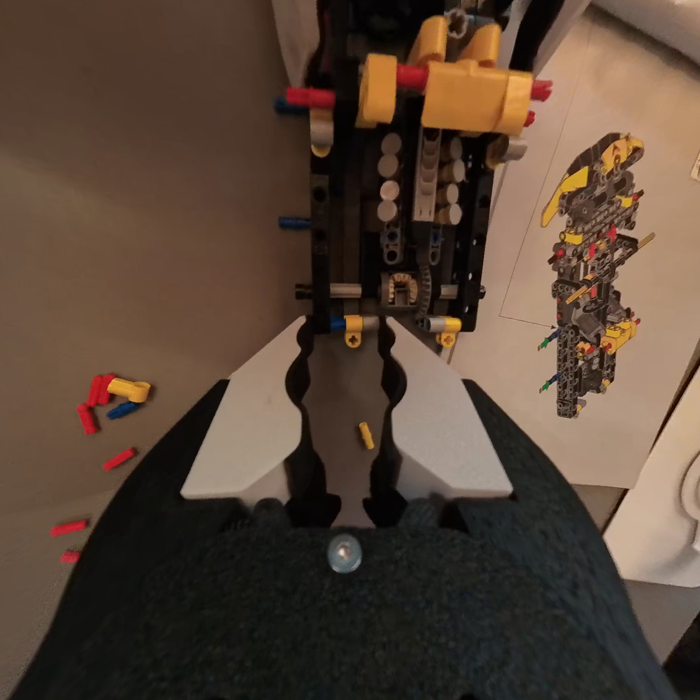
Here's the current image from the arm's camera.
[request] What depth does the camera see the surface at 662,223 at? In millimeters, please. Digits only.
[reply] 179
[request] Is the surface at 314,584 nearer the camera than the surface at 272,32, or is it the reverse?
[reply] surface at 314,584
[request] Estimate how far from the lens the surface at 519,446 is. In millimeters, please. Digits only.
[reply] 72
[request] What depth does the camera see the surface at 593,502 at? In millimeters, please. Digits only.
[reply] 231
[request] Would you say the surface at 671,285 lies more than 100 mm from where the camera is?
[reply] Yes
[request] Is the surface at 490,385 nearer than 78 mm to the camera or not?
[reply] No
